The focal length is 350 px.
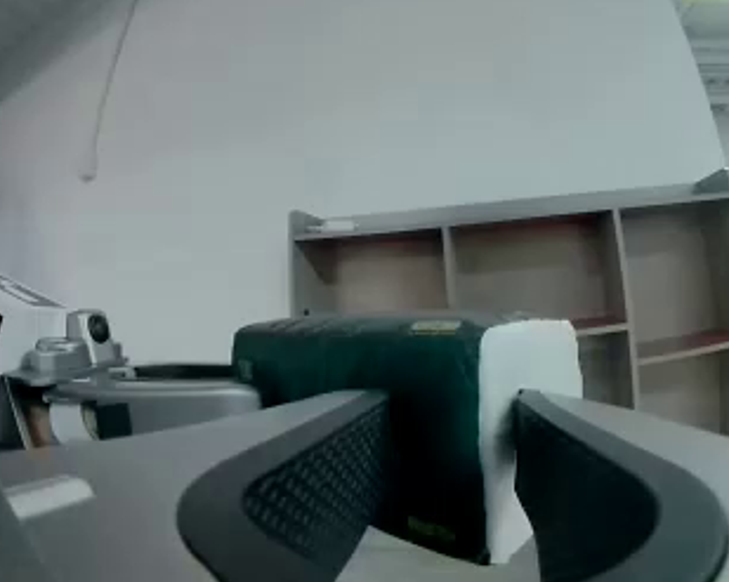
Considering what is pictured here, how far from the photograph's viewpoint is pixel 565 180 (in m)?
0.641

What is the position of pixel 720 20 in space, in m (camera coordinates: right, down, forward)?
(2.448, -1.870, 1.223)

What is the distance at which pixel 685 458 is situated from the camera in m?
0.056

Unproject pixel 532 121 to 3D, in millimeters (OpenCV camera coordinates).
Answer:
(359, -371, 660)

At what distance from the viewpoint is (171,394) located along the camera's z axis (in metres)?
0.154

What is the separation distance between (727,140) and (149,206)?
454.7 centimetres

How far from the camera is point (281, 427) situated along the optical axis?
9.3cm

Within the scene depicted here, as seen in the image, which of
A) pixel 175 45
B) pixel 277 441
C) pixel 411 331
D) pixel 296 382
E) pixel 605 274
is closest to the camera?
pixel 277 441

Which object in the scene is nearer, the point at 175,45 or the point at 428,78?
the point at 428,78

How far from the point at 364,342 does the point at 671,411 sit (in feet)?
2.634

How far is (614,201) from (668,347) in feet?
1.001

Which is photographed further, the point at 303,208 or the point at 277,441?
the point at 303,208

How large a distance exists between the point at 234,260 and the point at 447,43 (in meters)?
0.761

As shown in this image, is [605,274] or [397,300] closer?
[605,274]

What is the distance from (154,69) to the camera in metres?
1.080

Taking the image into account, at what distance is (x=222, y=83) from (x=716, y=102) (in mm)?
4088

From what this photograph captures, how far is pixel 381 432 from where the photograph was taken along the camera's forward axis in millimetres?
116

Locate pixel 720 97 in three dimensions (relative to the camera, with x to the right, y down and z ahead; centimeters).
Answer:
(338.0, -177.5, 198.8)

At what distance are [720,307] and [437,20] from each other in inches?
38.13

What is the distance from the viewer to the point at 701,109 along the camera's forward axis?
1.685ft

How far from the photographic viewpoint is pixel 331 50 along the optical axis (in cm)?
83.3

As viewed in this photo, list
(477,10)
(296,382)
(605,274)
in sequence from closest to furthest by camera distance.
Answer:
(296,382), (605,274), (477,10)

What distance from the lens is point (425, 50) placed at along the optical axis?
0.743 meters
